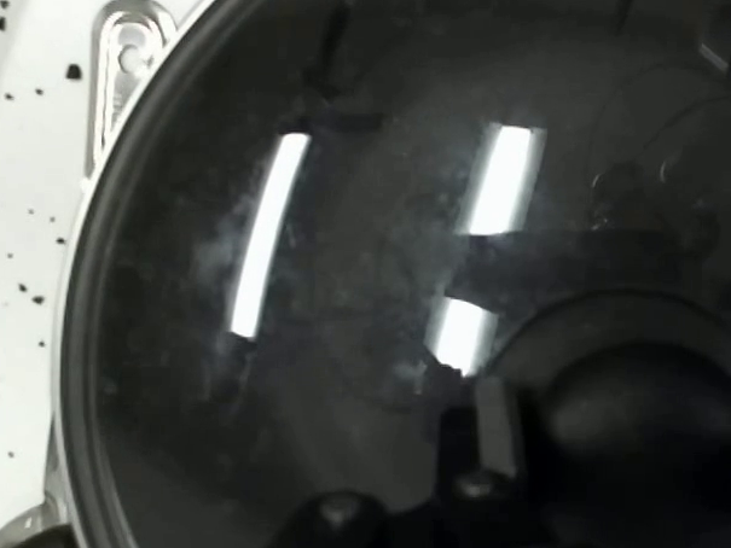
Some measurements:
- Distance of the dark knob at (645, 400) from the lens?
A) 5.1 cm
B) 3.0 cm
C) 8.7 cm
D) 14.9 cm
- D
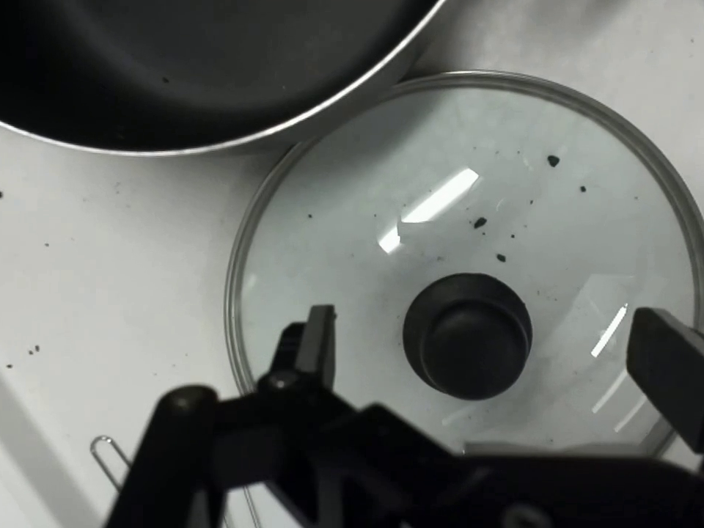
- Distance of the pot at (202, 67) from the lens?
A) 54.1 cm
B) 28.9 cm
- B
